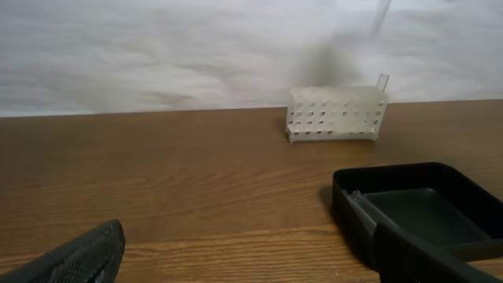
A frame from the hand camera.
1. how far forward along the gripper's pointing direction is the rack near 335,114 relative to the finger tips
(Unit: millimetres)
The rack near 335,114 is 389 millimetres ahead.
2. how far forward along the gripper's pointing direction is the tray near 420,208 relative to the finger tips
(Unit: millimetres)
The tray near 420,208 is 214 millimetres ahead.
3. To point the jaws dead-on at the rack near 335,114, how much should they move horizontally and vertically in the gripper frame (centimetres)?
The sideways and vertical offset from the gripper's axis to the rack near 335,114 is 14.2 centimetres right and 9.3 centimetres down.
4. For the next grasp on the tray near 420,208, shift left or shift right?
Hmm, right.
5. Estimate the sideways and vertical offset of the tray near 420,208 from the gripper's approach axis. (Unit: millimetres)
The gripper should go 227 millimetres right and 162 millimetres down.
